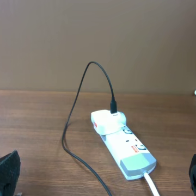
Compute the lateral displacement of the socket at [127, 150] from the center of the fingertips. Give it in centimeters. Right 4.1 cm
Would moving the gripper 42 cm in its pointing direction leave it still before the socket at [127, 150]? No
